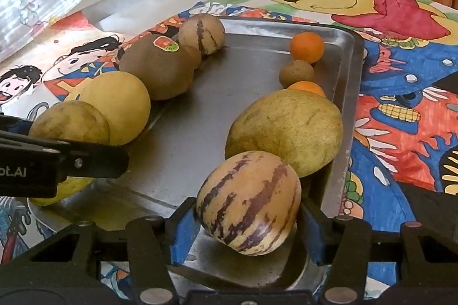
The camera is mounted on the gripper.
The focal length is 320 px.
<question>If a zoomed-in crop is centered on the striped fruit at (249, 199) and I want it on the yellow round fruit at (118, 94) instead, which way do I slide the crop, right or left?
(A) right
(B) left</question>
<answer>(B) left</answer>
<question>From the camera's view, to catch the yellow round fruit at (118, 94) before it topples sideways into the large green-yellow fruit at (295, 125), put the support on its right or left side?
(A) left
(B) right</question>
<answer>(B) right</answer>
<question>If your eyes travel down the frame, which of the large green-yellow fruit at (295, 125) or the small orange fruit at (307, 47) is the final one they meet?
(A) the large green-yellow fruit
(B) the small orange fruit</question>
<answer>(A) the large green-yellow fruit</answer>
<question>If a point cloud filter discards everything beyond a cutoff distance, which of the large green-yellow fruit at (295, 125) or the small orange fruit at (307, 47) could survive while the other is cut?
(A) the large green-yellow fruit
(B) the small orange fruit</question>
<answer>(A) the large green-yellow fruit</answer>
<question>Would a student be correct in claiming the camera is closer to the small orange fruit at (307, 47) than to the large green-yellow fruit at (295, 125)?
(A) yes
(B) no</question>
<answer>(B) no</answer>
<question>For a time-of-flight sensor at the lens, would the striped fruit at (249, 199) or the yellow round fruit at (118, 94) return its echo later? Choose the yellow round fruit at (118, 94) or the striped fruit at (249, 199).
(A) the yellow round fruit
(B) the striped fruit</question>
<answer>(A) the yellow round fruit</answer>
